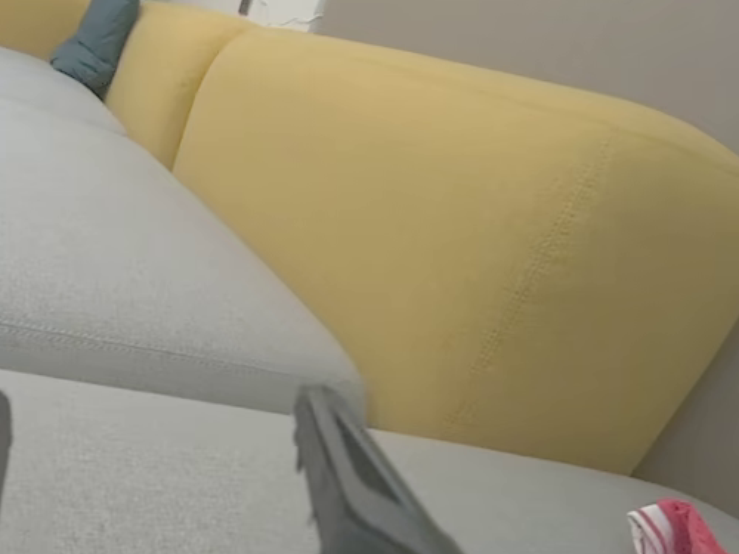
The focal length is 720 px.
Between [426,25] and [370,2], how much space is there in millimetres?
273

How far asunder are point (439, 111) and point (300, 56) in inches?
18.50

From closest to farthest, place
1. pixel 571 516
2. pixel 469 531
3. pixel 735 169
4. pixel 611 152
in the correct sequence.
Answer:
pixel 469 531, pixel 571 516, pixel 611 152, pixel 735 169

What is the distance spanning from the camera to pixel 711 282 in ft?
2.77

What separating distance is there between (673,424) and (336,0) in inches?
53.59

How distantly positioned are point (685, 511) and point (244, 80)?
1.14m

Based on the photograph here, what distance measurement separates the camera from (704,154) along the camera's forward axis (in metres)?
0.82

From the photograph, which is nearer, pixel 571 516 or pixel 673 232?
pixel 571 516

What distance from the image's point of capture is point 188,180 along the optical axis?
154.3cm

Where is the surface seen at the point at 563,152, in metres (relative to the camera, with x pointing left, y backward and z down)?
(-0.174, -0.778, -0.115)

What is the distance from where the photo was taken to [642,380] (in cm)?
85.8

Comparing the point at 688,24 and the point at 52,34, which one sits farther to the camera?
the point at 52,34

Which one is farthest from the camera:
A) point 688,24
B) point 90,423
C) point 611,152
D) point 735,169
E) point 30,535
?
point 688,24

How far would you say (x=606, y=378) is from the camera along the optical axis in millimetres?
834

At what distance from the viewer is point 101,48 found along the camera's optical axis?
2.26 metres

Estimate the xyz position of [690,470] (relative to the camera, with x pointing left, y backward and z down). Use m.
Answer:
(-0.350, -0.924, 0.221)

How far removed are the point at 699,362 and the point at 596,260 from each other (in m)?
0.21

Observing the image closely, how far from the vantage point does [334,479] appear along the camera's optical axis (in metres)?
0.09

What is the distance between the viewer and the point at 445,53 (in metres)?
1.49

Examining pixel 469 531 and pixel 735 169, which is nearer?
pixel 469 531

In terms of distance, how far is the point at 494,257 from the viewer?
2.562 feet

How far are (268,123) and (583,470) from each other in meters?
0.80

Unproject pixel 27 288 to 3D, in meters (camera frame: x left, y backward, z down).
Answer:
(0.299, -0.599, 0.007)
